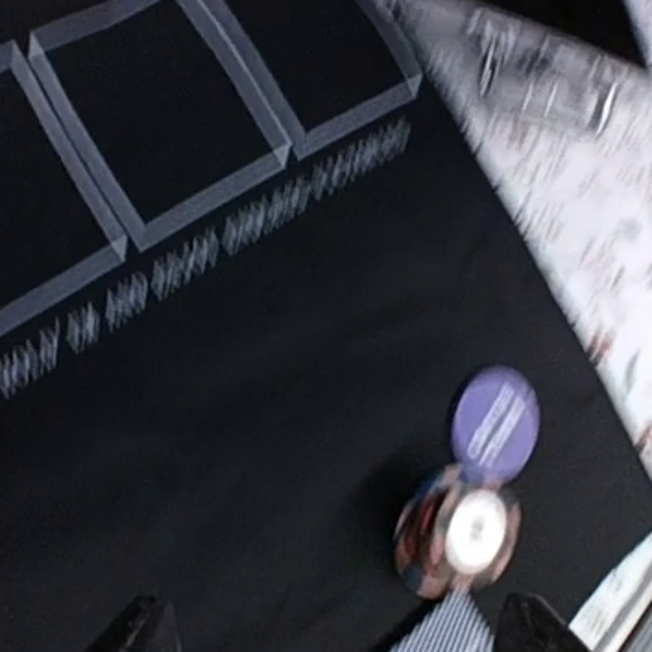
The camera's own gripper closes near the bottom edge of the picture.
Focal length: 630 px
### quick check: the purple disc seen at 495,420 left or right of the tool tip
right

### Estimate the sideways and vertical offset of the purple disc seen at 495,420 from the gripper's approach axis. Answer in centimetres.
6.9 cm right / 7.2 cm down

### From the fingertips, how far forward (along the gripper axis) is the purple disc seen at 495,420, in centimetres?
roughly 16.0 cm

